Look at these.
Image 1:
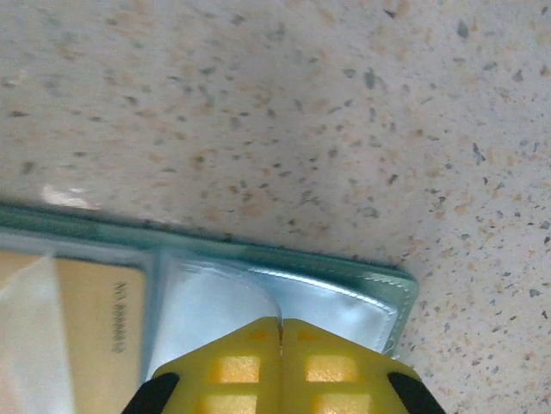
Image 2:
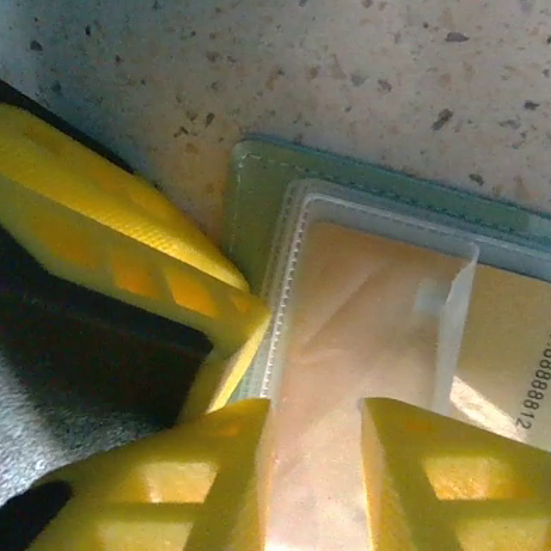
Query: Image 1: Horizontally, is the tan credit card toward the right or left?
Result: Left.
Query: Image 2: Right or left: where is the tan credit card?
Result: Right.
